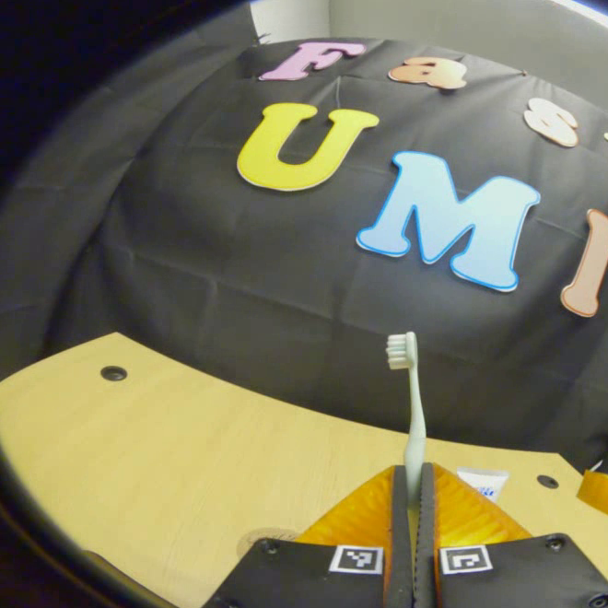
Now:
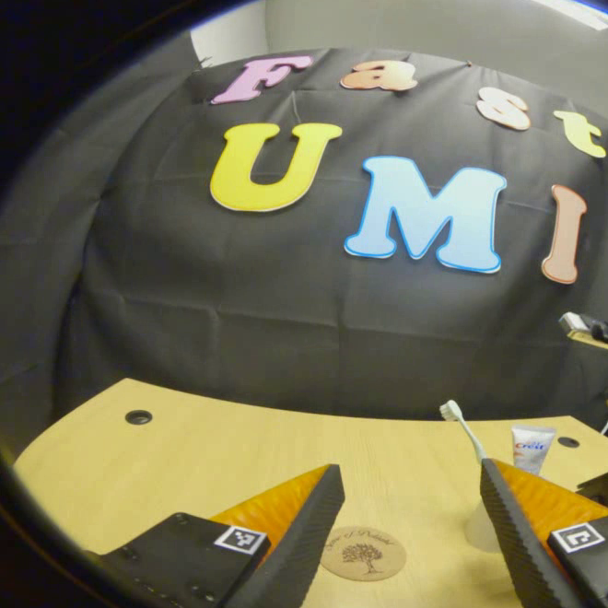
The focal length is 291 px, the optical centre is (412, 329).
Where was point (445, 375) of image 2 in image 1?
[433, 391]
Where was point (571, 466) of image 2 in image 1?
[544, 509]
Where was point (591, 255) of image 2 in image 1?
out of view
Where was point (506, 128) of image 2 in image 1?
[550, 142]
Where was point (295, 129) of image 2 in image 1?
[332, 113]
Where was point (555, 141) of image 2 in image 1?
[600, 163]
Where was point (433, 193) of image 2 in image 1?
[460, 198]
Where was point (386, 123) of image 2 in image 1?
[426, 120]
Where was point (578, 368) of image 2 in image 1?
[577, 407]
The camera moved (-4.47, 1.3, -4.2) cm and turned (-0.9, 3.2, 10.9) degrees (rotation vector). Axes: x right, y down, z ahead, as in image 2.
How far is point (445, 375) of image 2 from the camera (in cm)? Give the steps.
Same point in image 1: (433, 391)
Lens distortion: too large to triangulate
Depth ≈ 78.8 cm
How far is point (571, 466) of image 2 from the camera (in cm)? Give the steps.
Same point in image 1: (544, 509)
Lens distortion: too large to triangulate
Depth ≈ 50.4 cm
